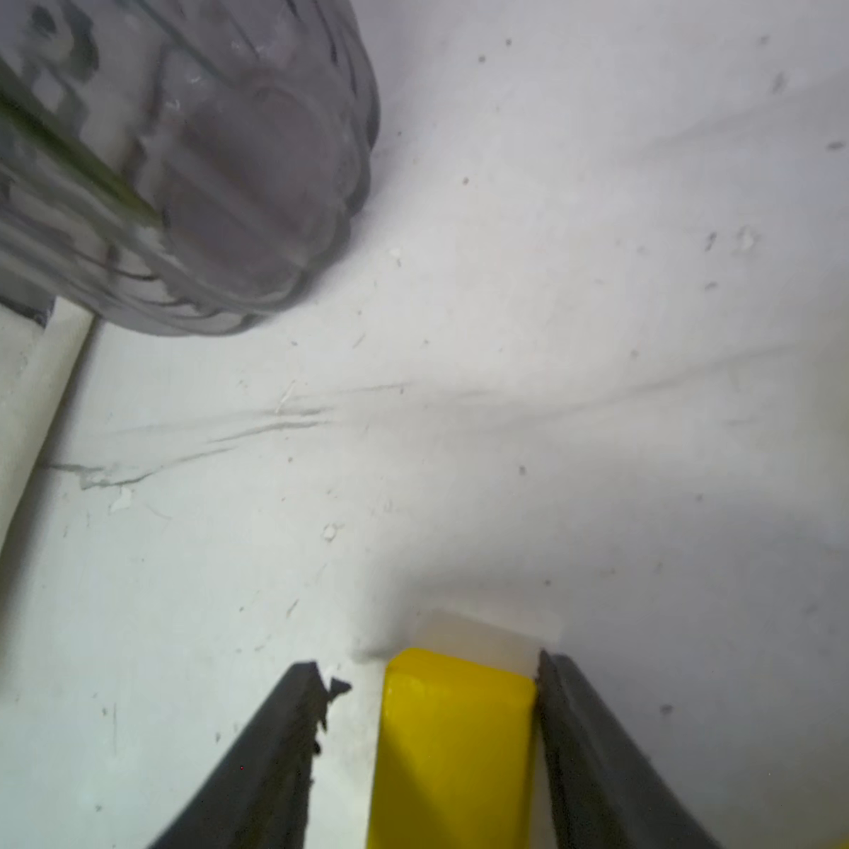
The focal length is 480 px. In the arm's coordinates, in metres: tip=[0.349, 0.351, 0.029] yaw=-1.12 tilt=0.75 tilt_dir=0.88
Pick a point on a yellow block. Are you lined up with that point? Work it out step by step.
Yellow block: at (453, 751)
Where the gripper would land if lowered vertically: (428, 690)
Gap right in the image ~ 0.007 m
Gap up in the image ~ -0.007 m
Image right, in the arm's axes = (cos(yaw), sin(yaw)) = (cos(-1.12), sin(-1.12)) = (0.436, -0.900)
Image up, in the arm's axes = (-sin(yaw), cos(yaw)) = (0.900, 0.436)
Move = gap right * image right + gap up * image up = 0.007 * (0.436, -0.900) + (-0.007) * (0.900, 0.436) = (-0.003, -0.009) m
New position = tip + move = (0.349, 0.351) + (-0.003, -0.009) = (0.346, 0.342) m
Length of the move = sqrt((-0.003)**2 + (-0.009)**2) = 0.009 m
Lined up (within 0.02 m)? 0.009 < 0.02, so yes
